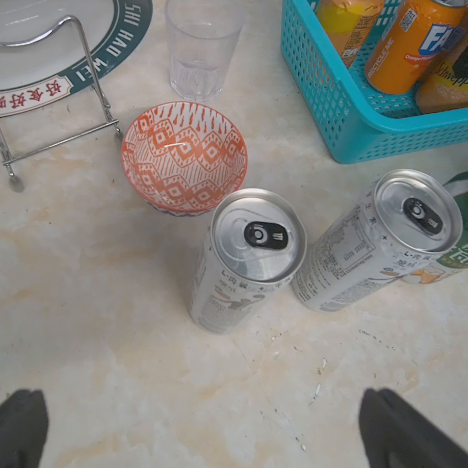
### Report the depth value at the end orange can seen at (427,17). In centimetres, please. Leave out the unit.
35.4

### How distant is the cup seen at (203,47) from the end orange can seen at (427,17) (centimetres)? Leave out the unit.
23.5

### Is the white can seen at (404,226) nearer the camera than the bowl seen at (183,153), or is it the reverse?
white can

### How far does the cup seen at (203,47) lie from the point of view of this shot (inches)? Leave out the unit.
13.3

